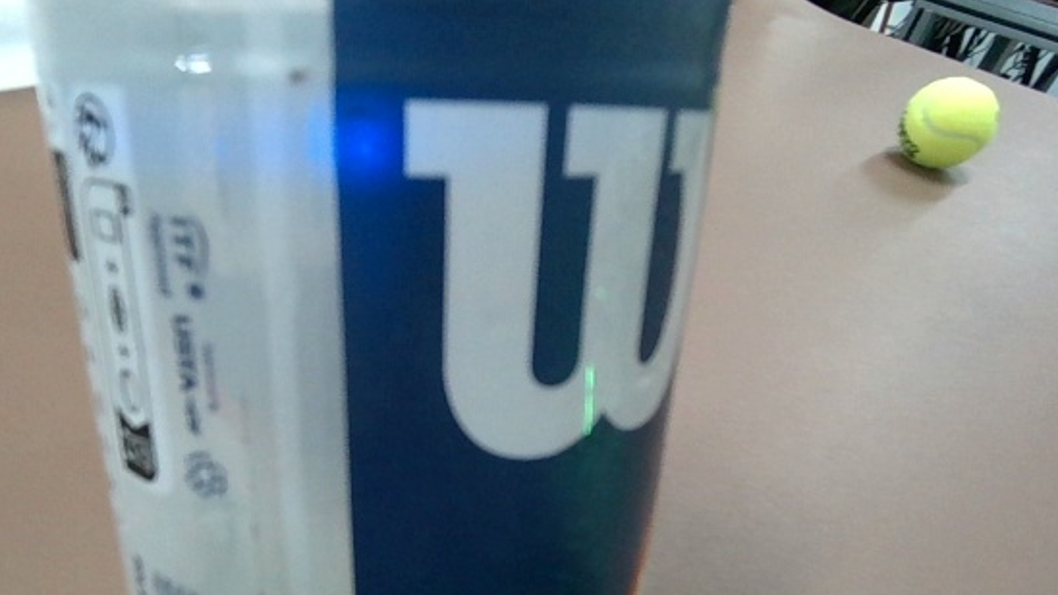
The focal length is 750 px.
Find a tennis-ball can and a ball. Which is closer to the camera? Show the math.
Tennis-ball can: pixel (381, 163), depth ~ 6.6 cm
Ball: pixel (948, 122), depth ~ 58.3 cm
Comparison: 6.6 < 58.3
Answer: tennis-ball can
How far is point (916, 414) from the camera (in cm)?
36.7
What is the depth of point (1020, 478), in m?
0.341
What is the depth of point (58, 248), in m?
0.369
